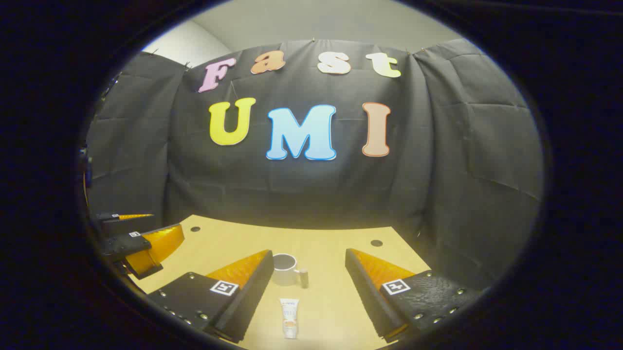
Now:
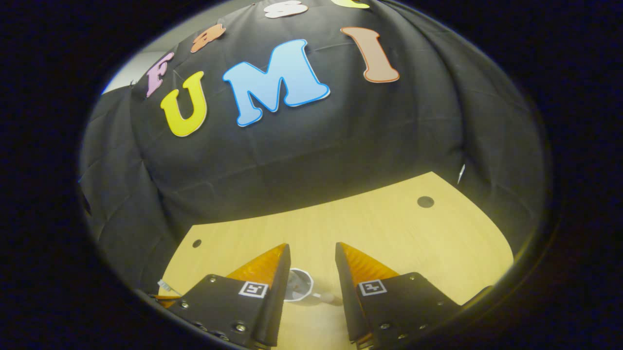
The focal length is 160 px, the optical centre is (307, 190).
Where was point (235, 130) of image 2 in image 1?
[262, 159]
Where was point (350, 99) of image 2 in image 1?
[348, 164]
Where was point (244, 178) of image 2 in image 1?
[253, 195]
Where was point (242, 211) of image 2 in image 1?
[239, 219]
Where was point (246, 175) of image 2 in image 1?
[256, 193]
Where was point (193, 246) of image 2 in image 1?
[192, 230]
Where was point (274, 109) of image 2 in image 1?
[296, 156]
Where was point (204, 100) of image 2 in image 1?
[248, 125]
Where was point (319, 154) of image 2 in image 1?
[313, 195]
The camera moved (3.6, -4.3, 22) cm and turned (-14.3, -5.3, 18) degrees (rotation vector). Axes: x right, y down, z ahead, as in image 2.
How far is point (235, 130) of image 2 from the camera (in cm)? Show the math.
Same point in image 1: (262, 159)
Lens distortion: too large to triangulate
Depth by eye: about 50.9 cm
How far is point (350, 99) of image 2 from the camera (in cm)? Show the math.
Same point in image 1: (348, 164)
Lens distortion: too large to triangulate
Depth by eye: about 40.4 cm
